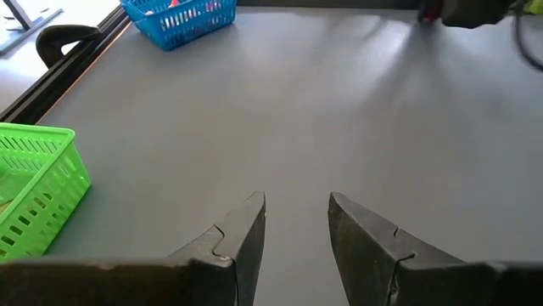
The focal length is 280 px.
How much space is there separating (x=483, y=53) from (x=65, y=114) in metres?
0.528

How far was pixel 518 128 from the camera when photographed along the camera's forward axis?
27.6 centimetres

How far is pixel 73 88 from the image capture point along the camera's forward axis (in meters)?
0.343

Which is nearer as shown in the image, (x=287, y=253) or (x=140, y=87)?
(x=287, y=253)

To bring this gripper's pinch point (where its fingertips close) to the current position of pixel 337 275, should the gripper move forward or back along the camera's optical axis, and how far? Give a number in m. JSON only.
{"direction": "forward", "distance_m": 0.084}

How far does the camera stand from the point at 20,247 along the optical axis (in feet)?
0.604

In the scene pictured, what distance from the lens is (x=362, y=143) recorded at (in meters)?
0.270

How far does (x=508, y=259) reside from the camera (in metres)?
0.197

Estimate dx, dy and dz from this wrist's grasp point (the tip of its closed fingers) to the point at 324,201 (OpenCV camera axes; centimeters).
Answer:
(3.2, 1.9, 12.2)

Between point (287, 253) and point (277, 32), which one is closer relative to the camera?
point (287, 253)

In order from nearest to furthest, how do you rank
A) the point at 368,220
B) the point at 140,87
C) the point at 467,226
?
the point at 368,220, the point at 467,226, the point at 140,87

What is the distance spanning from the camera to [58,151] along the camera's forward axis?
20.1cm

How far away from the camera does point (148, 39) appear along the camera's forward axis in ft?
1.364

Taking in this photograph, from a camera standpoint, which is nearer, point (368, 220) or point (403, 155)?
point (368, 220)

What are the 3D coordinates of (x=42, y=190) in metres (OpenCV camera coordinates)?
(-0.163, 0.025, 0.191)

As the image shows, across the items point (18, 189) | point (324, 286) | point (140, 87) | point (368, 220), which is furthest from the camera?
point (140, 87)

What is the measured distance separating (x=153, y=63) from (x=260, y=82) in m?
0.156

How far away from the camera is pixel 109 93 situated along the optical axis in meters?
0.334

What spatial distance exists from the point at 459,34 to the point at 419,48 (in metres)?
0.078

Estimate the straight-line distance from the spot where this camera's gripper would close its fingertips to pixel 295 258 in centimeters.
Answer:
10.9

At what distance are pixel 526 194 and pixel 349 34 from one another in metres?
0.293

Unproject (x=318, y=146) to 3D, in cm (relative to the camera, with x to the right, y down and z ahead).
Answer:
(4.4, -0.9, 27.0)

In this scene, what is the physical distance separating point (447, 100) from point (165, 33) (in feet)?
1.191

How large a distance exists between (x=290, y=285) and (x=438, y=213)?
0.132 metres

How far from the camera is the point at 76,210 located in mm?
233

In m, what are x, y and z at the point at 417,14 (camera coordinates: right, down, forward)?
(0.230, -0.225, 0.436)

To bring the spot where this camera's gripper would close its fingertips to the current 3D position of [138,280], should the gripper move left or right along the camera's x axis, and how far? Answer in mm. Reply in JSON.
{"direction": "left", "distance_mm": 28}
